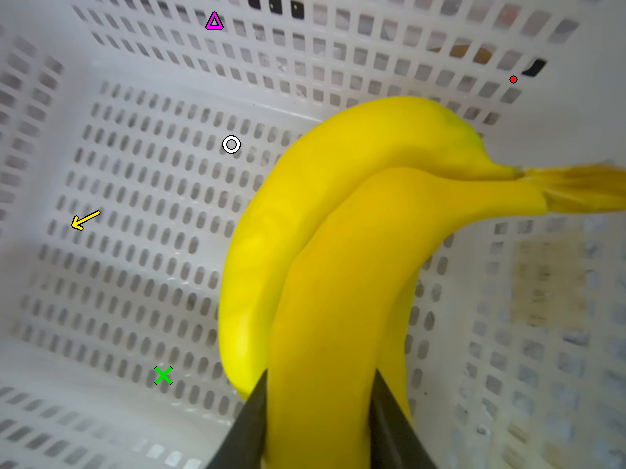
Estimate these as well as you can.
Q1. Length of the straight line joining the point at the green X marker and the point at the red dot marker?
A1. Best guess: 228 mm.

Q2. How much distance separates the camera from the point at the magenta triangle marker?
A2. I'd say 129 mm.

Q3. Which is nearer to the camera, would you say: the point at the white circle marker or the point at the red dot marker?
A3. Should be the point at the red dot marker.

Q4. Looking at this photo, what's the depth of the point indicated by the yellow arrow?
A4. Roughly 177 mm from the viewpoint.

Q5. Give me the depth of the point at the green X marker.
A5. I'd say 161 mm.

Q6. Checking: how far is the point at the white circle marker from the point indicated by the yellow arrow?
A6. 115 mm or so.

